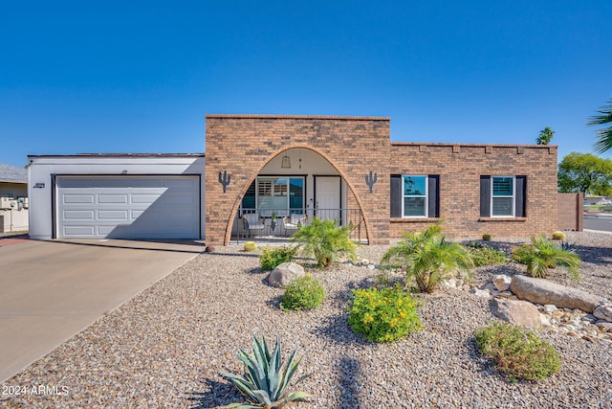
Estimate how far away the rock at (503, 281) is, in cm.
484.0
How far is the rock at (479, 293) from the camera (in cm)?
464.5
